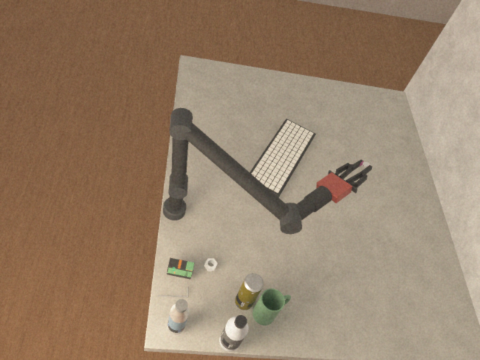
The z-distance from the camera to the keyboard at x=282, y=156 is 1.7 m.
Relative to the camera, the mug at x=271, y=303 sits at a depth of 1.3 m.
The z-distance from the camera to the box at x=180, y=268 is 1.3 m.
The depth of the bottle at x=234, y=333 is 1.1 m.
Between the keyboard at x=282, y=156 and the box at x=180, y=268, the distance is 0.6 m.
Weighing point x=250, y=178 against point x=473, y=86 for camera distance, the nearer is point x=250, y=178.
